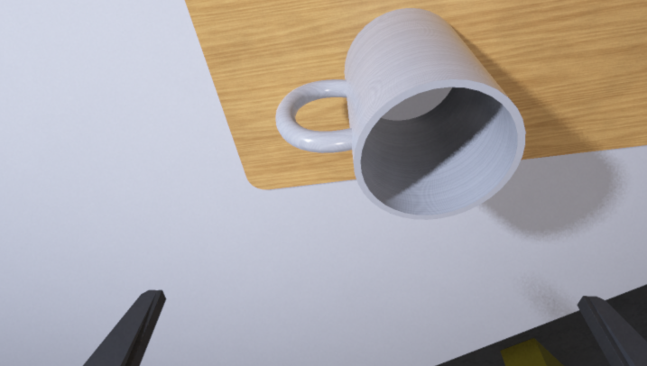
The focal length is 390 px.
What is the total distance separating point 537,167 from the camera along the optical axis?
0.28 metres

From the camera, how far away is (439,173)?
20.5cm

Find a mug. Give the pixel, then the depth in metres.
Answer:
(425, 132), 0.237 metres

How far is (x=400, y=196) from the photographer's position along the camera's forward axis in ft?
0.63

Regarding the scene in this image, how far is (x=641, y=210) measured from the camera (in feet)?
1.02

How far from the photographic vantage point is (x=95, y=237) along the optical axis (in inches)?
13.03

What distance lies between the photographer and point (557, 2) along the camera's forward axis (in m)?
0.21

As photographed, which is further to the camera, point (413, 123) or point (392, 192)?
point (413, 123)

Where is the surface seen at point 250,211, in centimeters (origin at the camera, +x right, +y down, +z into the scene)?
(-5.8, 2.3, 31.2)

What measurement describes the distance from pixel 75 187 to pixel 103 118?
71 mm

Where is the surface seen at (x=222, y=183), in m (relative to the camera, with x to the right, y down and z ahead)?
(-0.075, 0.000, 0.294)

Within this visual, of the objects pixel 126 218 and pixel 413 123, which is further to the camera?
pixel 126 218

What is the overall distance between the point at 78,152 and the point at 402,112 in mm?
225

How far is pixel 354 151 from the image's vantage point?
16.3 cm

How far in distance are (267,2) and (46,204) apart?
23.7cm

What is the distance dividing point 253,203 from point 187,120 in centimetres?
8.1

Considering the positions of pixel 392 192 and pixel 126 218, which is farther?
pixel 126 218

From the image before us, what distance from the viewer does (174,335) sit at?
0.43m
